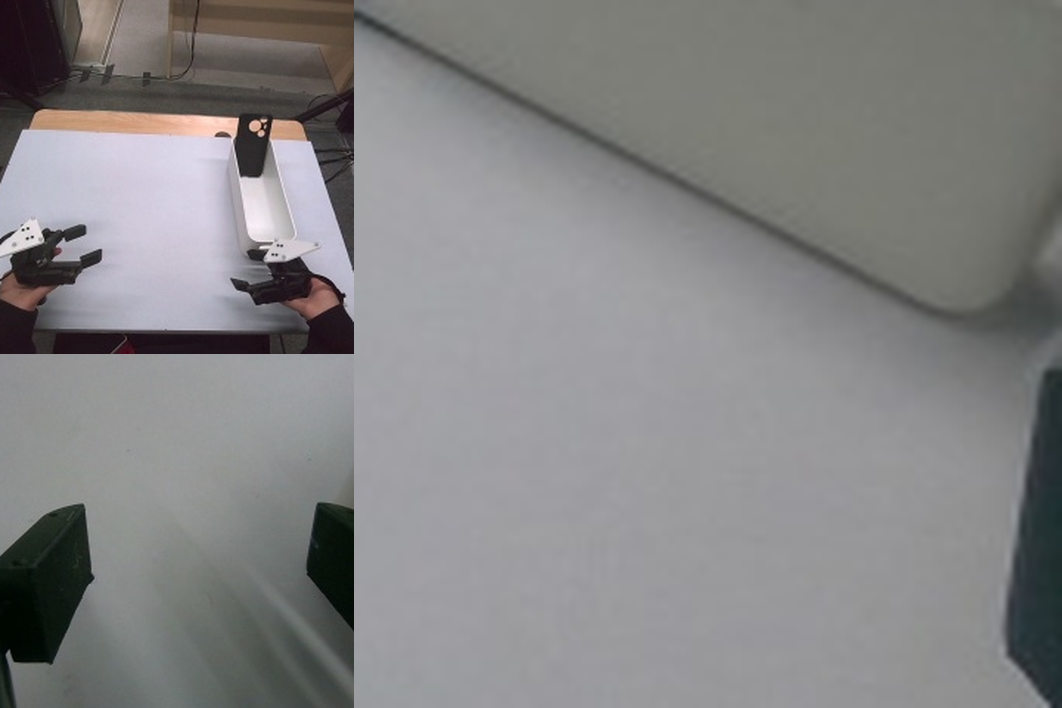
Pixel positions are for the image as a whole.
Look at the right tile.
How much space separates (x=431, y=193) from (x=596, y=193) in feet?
0.181

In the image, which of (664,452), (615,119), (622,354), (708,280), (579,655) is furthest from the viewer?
(615,119)

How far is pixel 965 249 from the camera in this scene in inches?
15.54

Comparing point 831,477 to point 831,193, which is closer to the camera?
point 831,477

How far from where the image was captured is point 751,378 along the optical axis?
34.4cm

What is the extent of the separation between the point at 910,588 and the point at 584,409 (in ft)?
0.265

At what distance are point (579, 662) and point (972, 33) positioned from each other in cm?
21.1

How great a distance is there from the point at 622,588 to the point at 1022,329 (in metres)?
0.199

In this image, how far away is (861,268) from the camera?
1.344 feet

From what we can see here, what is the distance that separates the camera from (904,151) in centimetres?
39.0

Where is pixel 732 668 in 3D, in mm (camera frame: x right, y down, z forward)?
(4, 59, 252)

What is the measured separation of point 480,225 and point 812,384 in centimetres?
9.9

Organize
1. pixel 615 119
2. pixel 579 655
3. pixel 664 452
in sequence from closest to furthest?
pixel 579 655, pixel 664 452, pixel 615 119

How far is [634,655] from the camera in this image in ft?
0.806

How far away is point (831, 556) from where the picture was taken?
0.293 metres

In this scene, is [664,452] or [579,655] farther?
[664,452]

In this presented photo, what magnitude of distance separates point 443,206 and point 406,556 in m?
0.145

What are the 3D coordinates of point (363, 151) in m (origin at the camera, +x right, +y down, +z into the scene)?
(-0.099, -0.059, 0.378)

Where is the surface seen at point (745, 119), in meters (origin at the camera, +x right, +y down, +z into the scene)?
(0.009, -0.068, 0.407)

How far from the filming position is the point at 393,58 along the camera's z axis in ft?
1.438

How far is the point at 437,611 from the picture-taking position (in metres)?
0.236

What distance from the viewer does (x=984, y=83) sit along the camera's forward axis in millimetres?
374

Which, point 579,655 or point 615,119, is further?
point 615,119
